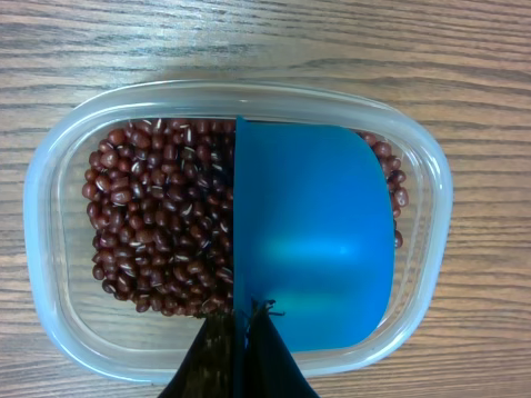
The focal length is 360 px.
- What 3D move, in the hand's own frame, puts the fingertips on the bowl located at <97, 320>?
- Left by 9.2 cm, then down by 8.8 cm, then forward by 9.4 cm
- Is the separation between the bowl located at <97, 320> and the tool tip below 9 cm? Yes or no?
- No
